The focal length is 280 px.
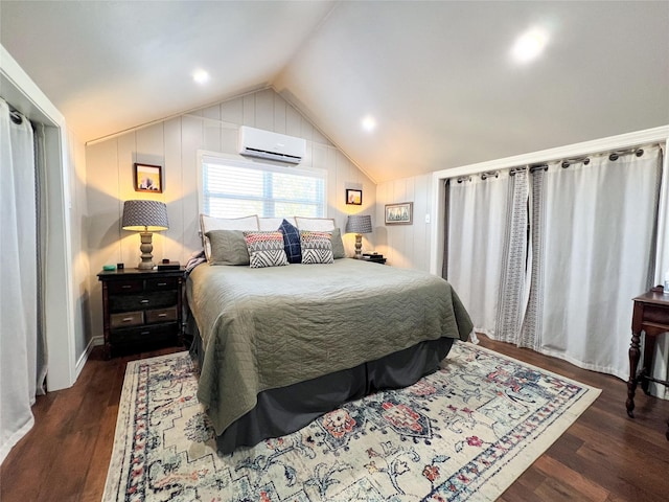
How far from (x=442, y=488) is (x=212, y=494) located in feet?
3.17

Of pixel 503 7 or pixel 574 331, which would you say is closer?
pixel 503 7

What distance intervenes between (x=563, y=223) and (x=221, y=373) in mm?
3001

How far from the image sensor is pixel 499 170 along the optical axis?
118 inches

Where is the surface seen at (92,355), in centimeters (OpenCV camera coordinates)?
(-212, 91, 248)

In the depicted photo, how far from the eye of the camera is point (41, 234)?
1.87m

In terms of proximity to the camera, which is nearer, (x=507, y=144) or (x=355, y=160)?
(x=507, y=144)

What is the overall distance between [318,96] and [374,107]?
0.73 meters

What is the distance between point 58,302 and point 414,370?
2536 millimetres

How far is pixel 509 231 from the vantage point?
9.64ft

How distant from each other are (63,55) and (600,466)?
341cm

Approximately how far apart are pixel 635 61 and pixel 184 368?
12.2 ft

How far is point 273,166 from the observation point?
3.58 m

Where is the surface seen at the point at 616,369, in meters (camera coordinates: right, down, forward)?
(2.22, 0.94, 2.23)

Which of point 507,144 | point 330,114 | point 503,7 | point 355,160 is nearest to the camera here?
point 503,7

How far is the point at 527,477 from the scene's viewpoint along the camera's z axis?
128cm

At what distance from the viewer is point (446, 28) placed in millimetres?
2045

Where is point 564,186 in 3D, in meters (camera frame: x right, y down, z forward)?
(2.08, -0.58, 2.55)

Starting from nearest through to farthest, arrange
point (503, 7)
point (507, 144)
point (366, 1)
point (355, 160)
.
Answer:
point (503, 7), point (366, 1), point (507, 144), point (355, 160)

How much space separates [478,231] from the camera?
3.24m

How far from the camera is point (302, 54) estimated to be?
288cm

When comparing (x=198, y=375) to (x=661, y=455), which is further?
(x=198, y=375)

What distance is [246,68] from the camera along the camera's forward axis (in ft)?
8.80
